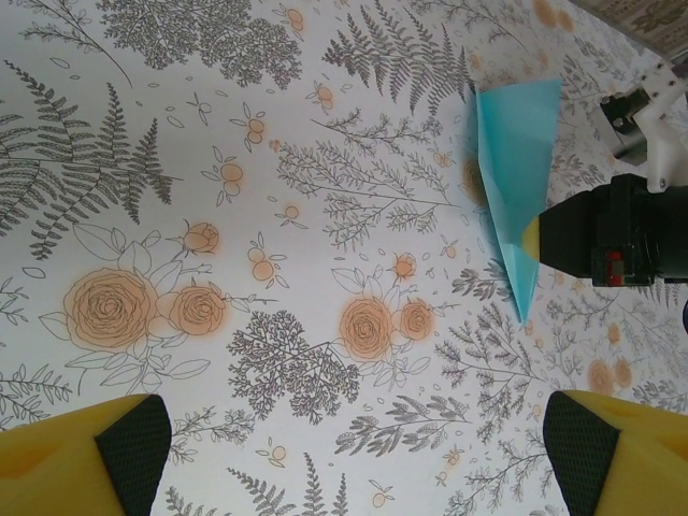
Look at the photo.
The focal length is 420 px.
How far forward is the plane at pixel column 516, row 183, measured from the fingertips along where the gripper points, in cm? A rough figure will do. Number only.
27

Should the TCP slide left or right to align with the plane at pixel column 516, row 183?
right

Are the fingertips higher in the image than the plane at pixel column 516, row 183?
no

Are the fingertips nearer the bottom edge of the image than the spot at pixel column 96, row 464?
no

